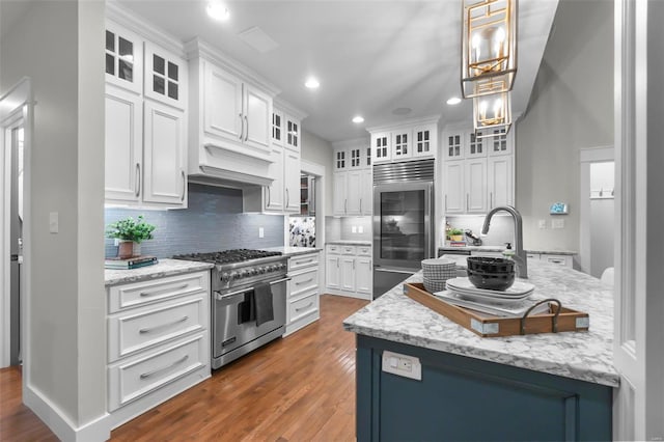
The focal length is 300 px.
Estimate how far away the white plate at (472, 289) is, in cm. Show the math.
Edges: (445, 285), (534, 290)
True size ≈ 29.6 cm
Size in pixels = √((534 − 445)² + (290 − 285)²) = 89 px
Distance = focal length × true size ÷ size in pixels = 300 × 29.6 ÷ 89 = 99.8 cm
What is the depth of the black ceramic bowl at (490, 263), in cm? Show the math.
Edges: (466, 264), (514, 266)
True size ≈ 15.8 cm
Size in pixels = √((514 − 466)² + (266 − 264)²) = 48 px
Distance = focal length × true size ÷ size in pixels = 300 × 15.8 ÷ 48 = 98.8 cm
